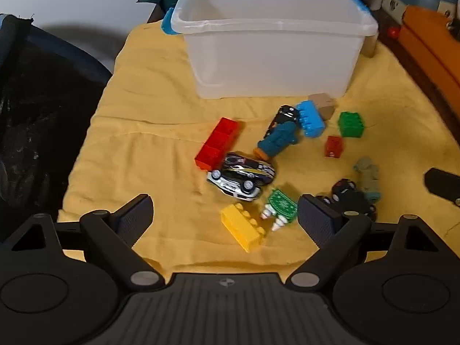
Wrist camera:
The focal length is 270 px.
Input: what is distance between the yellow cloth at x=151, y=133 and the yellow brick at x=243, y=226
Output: Somewhere around 19.7 cm.
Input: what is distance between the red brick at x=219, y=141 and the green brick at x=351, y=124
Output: Somewhere around 18.5 cm.
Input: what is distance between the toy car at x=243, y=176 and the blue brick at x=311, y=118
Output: Somewhere around 12.9 cm.
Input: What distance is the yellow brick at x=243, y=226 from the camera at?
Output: Its depth is about 26.5 cm.
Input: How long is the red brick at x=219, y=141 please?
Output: About 8.0 cm, I think.
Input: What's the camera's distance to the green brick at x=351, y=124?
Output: I'd say 35.1 cm.
